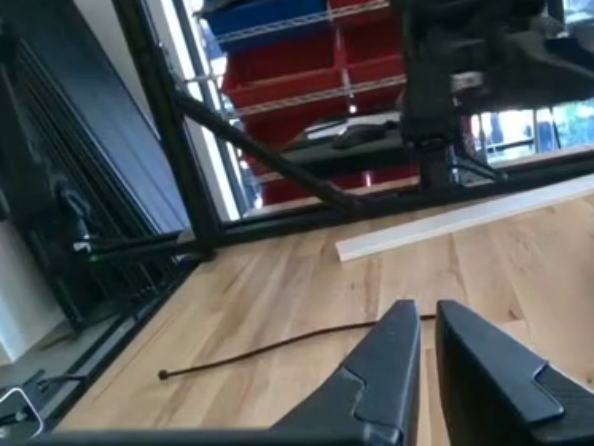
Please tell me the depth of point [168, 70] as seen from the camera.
2.4 feet
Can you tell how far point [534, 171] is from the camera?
2.3 feet
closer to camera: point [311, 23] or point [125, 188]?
point [311, 23]
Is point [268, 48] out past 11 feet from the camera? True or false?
false
